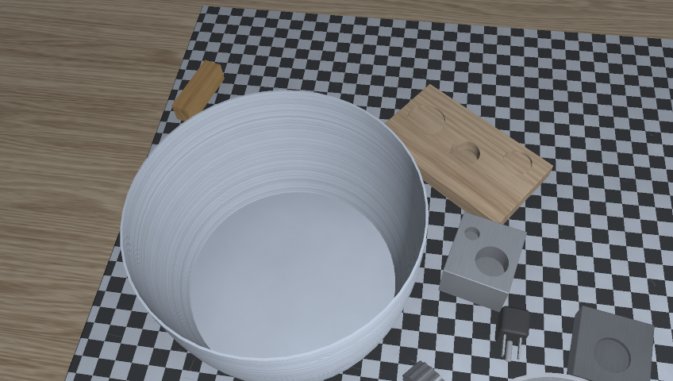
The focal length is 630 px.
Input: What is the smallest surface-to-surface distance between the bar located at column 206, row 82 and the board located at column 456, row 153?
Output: around 19 cm
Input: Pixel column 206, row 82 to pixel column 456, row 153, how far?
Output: around 27 cm
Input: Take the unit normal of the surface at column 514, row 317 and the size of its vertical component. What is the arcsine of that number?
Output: around 90 deg
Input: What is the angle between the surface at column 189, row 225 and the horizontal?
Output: around 77 deg
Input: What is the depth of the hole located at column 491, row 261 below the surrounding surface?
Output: around 2 cm
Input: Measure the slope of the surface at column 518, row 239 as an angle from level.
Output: around 0 deg
